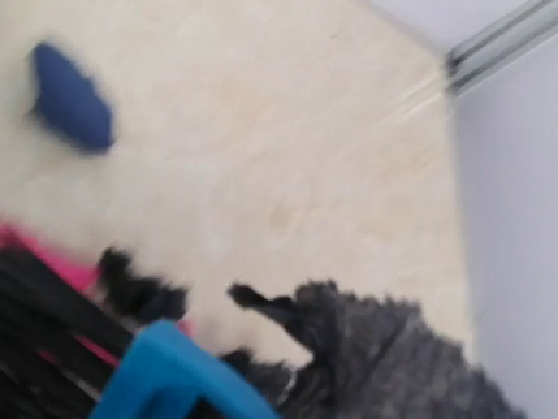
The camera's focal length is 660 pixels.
(1) what is distance of the surface at <298, 181> to the camera
Measure in centimetres.
Solution: 41.5 centimeters.
(2) the depth at the surface at <410, 87>? Measure in centimetres.
Solution: 55.0 centimeters.
(3) Where along the depth axis is the surface at <164, 184>, counting from the camera? Measure in centimetres.
Solution: 34.8 centimeters.
(4) Between the surface at <333, 22> and the surface at <224, 418>, which is at greater depth?
Solution: The surface at <333, 22>.
(5) How far away does the surface at <329, 253> sit from the point where this was shot? Measure in centimetres.
Solution: 40.7 centimeters.
(6) So how far away from us is the surface at <275, 163> in this picture? Measure in centimetres.
Solution: 40.8 centimeters.
